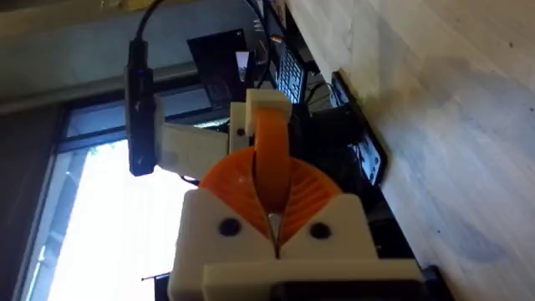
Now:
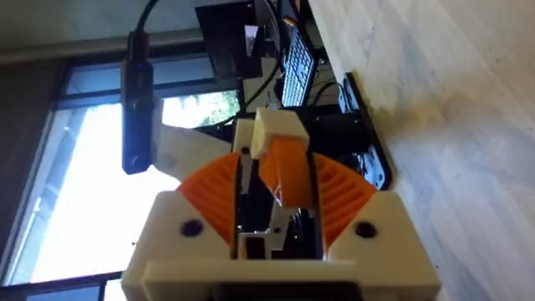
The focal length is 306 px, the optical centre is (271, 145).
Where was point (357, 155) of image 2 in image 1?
[352, 146]
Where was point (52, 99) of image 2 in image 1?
[52, 143]
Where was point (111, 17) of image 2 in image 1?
[107, 60]
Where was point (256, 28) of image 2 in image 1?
[247, 53]
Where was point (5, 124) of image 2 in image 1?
[8, 172]
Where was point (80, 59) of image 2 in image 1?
[79, 102]
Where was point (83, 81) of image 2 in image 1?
[83, 123]
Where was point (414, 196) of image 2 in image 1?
[409, 169]
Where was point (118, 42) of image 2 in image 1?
[115, 82]
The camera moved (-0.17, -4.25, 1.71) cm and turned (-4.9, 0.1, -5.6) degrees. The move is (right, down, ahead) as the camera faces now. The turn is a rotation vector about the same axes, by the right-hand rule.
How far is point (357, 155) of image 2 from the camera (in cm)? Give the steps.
Same point in image 1: (352, 146)
Lens distortion: small
Without the rotation = (352, 146) rotated by (4.9, -0.1, 5.6) degrees = (352, 128)
Disparity in y = 128 - 155 = -27 px
Pixels from centre = 128 - 145 = -17 px
Depth = (focal length · move down - pixels from centre · move ahead) / disparity = (306 · (-4.25) - (-17) · 1.71) / (-27) = (-1300.5 - (-29.07)) / (-27) = -1271.43 / (-27) = 47.1 cm
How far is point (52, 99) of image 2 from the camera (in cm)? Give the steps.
Same point in image 1: (52, 143)
Lens distortion: small
Without the rotation = (52, 143) rotated by (4.9, -0.1, 5.6) degrees = (52, 95)
Disparity in y = 95 - 99 = -4 px, too small to triangulate
Estimated depth ≈ 308.0 cm
